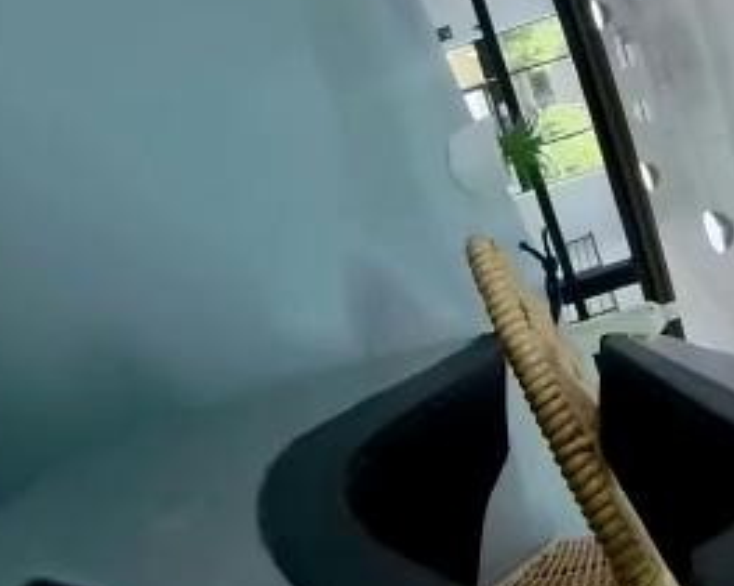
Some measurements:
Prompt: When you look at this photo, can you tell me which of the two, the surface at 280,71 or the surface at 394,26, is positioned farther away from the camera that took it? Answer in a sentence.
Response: From the camera's viewpoint, the farther of the surface at 280,71 and the surface at 394,26 is the surface at 394,26.

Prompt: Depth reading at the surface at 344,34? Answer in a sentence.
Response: The distance between the lens and the surface at 344,34 is 21.6 cm.

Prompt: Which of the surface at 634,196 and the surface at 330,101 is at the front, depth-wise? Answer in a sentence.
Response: When the surface at 634,196 and the surface at 330,101 are compared by distance to the camera, the closer is the surface at 330,101.

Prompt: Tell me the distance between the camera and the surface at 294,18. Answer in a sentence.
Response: In this image, the depth of the surface at 294,18 is roughly 17.4 cm.

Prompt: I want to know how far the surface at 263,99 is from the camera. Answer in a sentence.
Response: The distance between the lens and the surface at 263,99 is 15.5 cm.

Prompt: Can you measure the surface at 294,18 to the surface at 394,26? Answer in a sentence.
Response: The distance separating the surface at 294,18 and the surface at 394,26 is roughly 15.6 cm.

